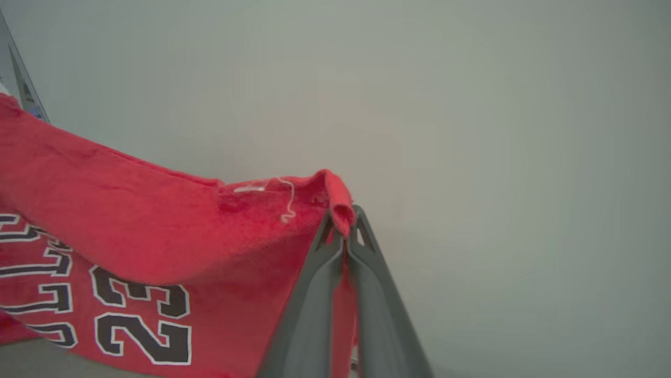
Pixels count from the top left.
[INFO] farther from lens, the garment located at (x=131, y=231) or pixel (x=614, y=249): Pixel (x=614, y=249)
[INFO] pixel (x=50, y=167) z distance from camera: 7 inches
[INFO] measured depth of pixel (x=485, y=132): 9 inches
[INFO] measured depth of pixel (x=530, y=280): 11 inches
